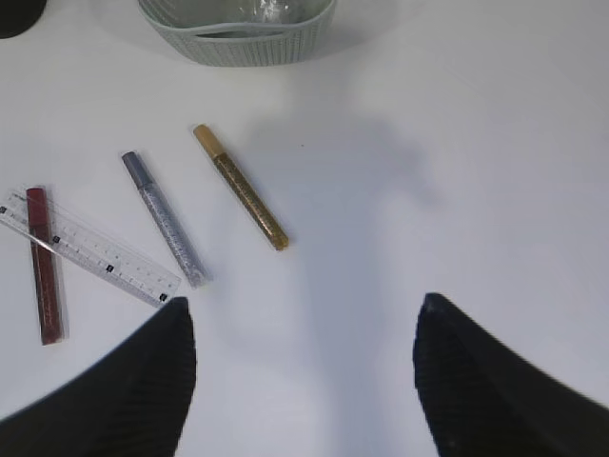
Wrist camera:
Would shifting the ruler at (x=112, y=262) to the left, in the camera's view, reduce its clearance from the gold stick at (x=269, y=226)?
no

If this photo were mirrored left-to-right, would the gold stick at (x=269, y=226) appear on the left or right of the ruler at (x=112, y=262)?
left

